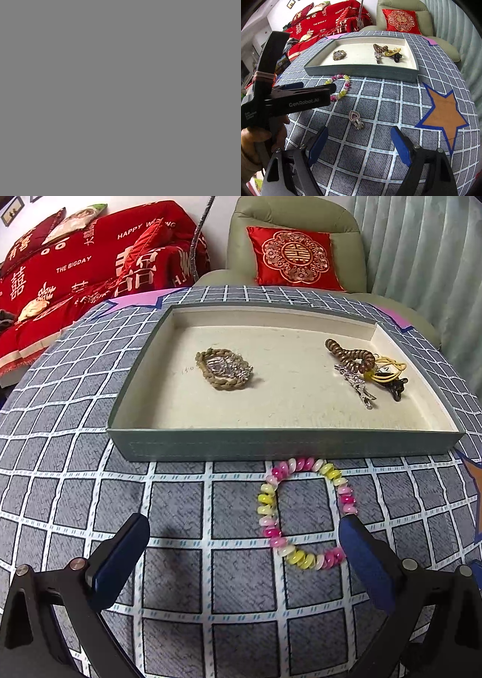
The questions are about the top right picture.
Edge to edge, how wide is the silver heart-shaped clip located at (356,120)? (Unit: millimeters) 15 mm
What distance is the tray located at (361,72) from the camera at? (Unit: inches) 7.4 in
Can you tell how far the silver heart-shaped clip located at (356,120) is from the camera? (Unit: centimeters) 14.3 cm
